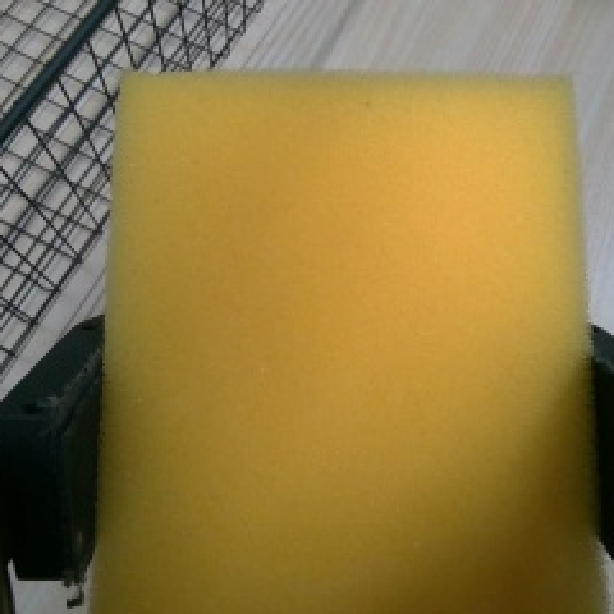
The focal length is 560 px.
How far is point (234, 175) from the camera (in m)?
0.075
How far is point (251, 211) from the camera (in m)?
0.075
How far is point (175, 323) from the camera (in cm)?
7.4
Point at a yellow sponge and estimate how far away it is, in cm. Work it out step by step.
Pixel: (346, 456)
Endpoints: (108, 344), (587, 344)
Size in pixels = 587 - 108 = 479 px
True size ≈ 6.6 cm
Distance from the camera = focal length · true size / size in pixels = 560 · 6.6 / 479 = 7.7 cm
